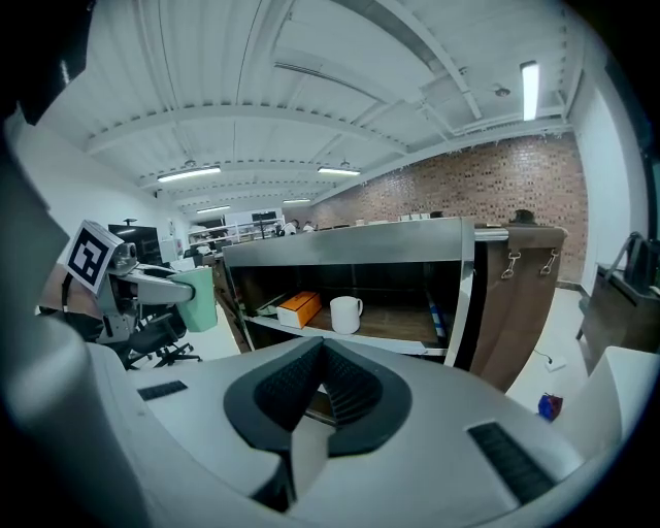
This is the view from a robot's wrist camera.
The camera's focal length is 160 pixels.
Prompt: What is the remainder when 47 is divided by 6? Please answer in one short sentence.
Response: The remainder is 5.

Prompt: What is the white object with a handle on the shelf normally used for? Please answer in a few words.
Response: Drinking hot beverages

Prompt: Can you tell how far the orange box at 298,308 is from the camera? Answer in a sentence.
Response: From the viewpoint of this photo, the orange box at 298,308 is 48.6 cm away.

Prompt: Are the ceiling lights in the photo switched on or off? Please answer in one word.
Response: On

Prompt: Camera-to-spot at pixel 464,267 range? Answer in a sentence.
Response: In this image, the depth of the spot at pixel 464,267 is roughly 23.2 cm.

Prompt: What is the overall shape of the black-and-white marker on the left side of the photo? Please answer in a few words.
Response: Square, seen at an angle

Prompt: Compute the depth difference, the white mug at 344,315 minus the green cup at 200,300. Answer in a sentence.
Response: The white mug at 344,315 sits deeper in the scene than the green cup at 200,300, by 24.3 cm.

